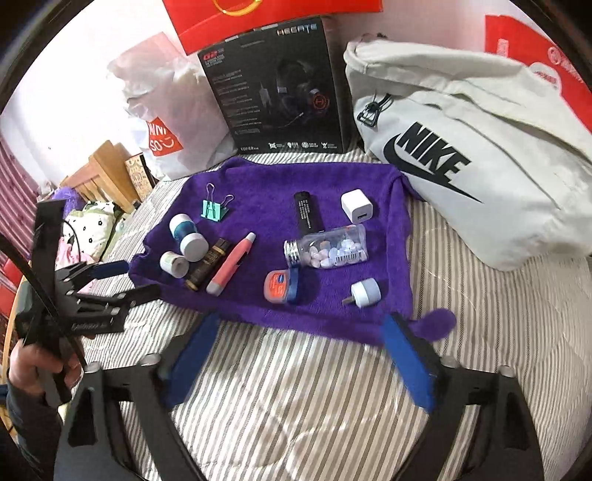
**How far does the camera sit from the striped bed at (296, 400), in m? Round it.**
about 0.17 m

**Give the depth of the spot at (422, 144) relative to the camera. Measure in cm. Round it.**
about 20 cm

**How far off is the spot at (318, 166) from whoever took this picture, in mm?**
about 287 mm

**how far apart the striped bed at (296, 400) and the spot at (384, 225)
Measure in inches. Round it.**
about 8 in

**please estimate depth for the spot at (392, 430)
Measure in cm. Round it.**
about 14 cm

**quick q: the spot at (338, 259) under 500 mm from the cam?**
yes

